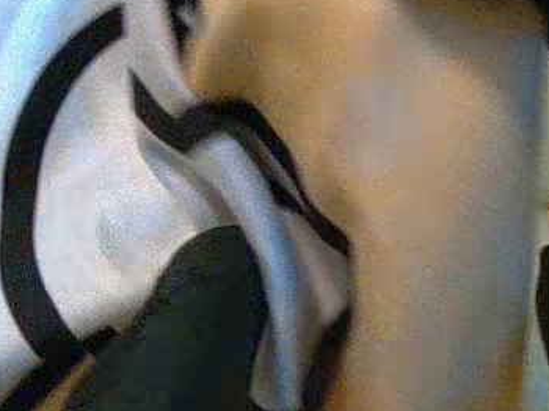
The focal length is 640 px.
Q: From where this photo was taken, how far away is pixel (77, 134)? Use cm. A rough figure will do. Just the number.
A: 13
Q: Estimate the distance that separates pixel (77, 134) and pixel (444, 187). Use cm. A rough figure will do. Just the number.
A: 8
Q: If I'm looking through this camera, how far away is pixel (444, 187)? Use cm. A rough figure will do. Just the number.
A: 7
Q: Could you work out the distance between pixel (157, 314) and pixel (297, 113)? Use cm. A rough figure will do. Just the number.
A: 3
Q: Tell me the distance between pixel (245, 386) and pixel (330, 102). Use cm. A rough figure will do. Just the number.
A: 4
